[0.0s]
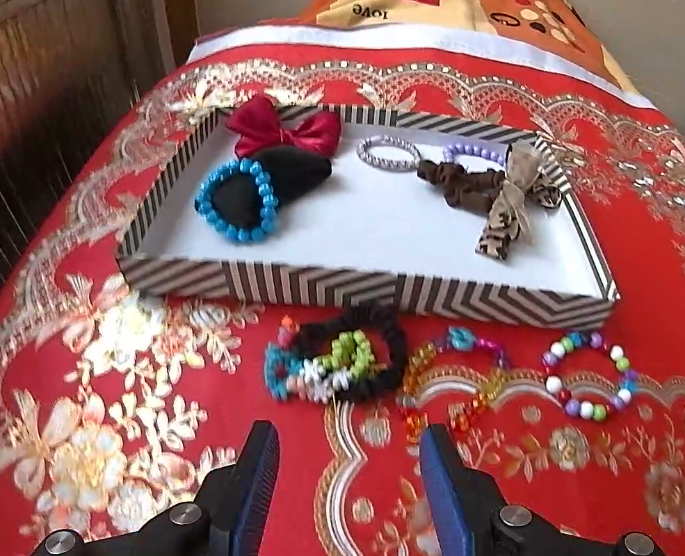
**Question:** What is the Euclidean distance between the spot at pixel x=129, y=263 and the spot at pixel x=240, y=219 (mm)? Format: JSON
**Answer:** {"value_mm": 85}

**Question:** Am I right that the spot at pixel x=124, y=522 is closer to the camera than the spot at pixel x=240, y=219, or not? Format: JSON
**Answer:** {"value": true}

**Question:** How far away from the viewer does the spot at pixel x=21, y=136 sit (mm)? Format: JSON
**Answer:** {"value_mm": 416}

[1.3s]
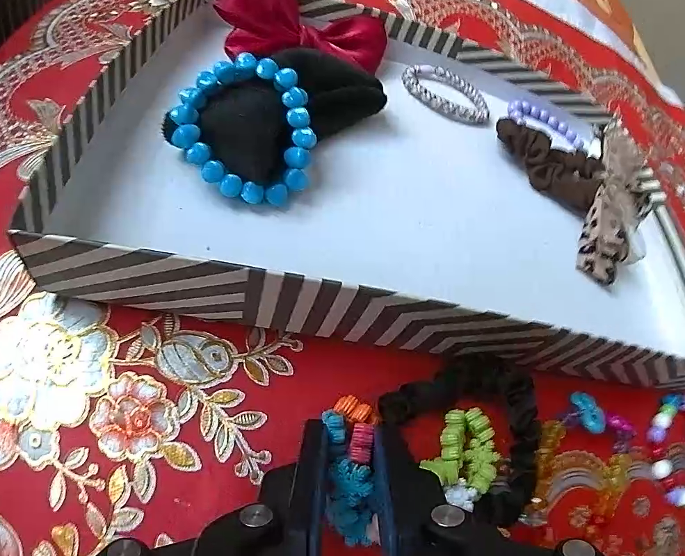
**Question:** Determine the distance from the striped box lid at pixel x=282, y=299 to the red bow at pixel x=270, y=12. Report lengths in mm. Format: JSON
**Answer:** {"value_mm": 199}

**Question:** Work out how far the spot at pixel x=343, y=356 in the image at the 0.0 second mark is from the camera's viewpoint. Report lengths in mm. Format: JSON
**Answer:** {"value_mm": 229}

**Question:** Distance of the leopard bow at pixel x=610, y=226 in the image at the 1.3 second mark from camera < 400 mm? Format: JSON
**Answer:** {"value": true}

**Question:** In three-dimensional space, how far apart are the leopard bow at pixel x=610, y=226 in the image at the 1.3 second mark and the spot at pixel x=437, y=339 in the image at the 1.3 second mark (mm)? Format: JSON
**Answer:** {"value_mm": 143}

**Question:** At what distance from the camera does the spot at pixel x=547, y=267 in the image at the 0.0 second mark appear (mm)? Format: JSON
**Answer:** {"value_mm": 302}

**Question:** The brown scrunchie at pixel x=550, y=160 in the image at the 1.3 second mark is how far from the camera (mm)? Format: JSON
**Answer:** {"value_mm": 229}

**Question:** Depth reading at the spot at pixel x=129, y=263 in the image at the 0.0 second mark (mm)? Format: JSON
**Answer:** {"value_mm": 252}

